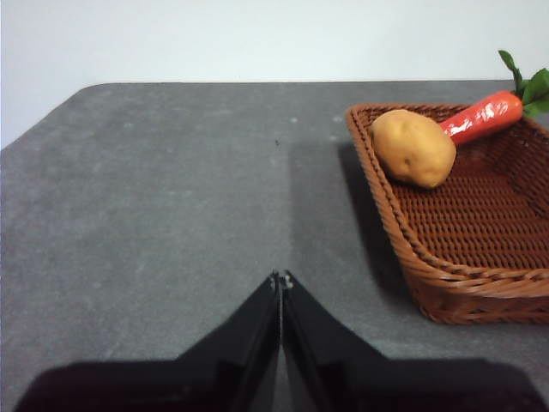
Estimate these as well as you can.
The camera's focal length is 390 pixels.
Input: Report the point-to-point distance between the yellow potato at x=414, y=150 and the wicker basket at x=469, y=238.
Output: 0.090 m.
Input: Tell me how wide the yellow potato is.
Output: 0.080 m.
